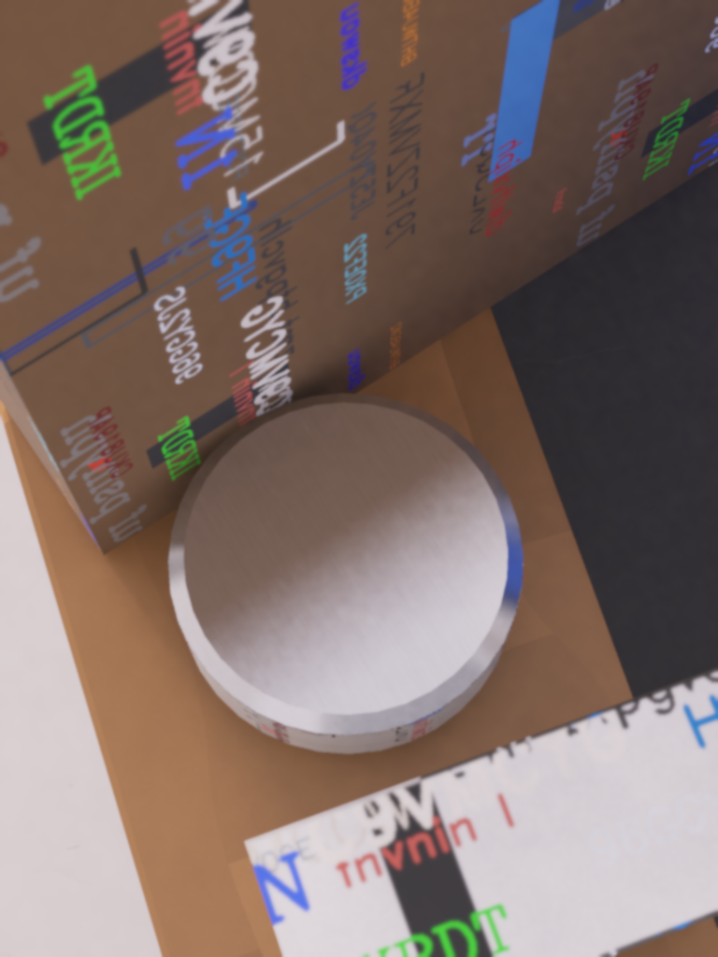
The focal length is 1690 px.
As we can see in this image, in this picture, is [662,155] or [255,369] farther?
[662,155]

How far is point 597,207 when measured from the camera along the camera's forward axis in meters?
0.445

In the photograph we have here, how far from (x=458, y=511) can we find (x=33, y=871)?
74.9 centimetres

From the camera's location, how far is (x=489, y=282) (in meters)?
0.442

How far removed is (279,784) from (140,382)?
0.116m

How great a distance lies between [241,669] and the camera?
39.3 centimetres

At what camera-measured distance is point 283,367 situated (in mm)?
403

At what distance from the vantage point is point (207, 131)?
0.947 ft

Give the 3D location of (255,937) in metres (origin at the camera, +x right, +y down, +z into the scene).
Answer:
(-0.025, 0.111, 0.408)

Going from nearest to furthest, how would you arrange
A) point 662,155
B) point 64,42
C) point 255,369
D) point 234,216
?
point 64,42 → point 234,216 → point 255,369 → point 662,155

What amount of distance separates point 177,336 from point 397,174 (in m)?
0.057

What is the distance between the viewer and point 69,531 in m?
0.440

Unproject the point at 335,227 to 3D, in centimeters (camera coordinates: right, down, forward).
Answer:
(-0.5, -5.2, 35.4)

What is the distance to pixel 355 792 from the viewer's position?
1.374ft

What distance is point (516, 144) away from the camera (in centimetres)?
37.6

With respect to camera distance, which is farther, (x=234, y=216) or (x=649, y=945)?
(x=649, y=945)

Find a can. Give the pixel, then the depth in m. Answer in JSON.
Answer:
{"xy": [346, 572], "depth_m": 0.400}

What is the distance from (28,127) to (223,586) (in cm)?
16.5
